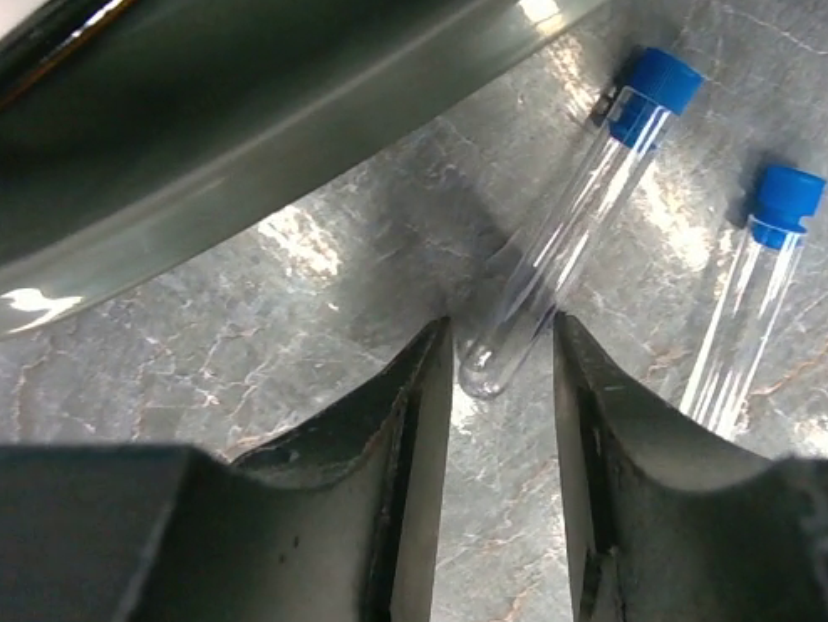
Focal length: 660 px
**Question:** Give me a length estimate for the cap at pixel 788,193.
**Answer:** Approximately 1.8 centimeters.

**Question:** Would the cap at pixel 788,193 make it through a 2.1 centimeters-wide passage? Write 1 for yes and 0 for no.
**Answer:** 1

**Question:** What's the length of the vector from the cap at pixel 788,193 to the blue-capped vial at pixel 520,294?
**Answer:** Approximately 6.2 centimeters.

